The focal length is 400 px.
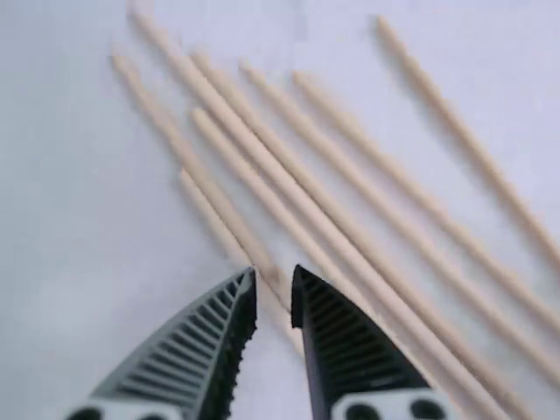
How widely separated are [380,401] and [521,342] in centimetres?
10.2

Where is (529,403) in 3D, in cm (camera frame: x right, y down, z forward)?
(10.1, 7.8, 15.6)

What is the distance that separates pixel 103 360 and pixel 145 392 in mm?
95

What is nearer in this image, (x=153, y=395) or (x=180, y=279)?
(x=153, y=395)

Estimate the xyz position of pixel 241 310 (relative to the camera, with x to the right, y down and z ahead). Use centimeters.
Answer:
(-0.9, 2.9, 11.2)

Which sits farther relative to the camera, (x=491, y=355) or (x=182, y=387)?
(x=491, y=355)

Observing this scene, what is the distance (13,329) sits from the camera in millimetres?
160

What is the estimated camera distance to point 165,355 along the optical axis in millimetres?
91

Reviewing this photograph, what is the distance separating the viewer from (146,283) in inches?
6.21

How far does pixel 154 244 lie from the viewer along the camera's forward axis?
0.156 metres

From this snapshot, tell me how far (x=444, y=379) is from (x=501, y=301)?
0.037 m

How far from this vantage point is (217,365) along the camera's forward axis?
0.300 feet

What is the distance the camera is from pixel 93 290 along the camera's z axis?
0.519ft

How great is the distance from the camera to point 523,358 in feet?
0.500

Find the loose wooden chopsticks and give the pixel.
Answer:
[350, 224]

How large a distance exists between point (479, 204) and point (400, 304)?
49mm

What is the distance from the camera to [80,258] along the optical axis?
156 mm
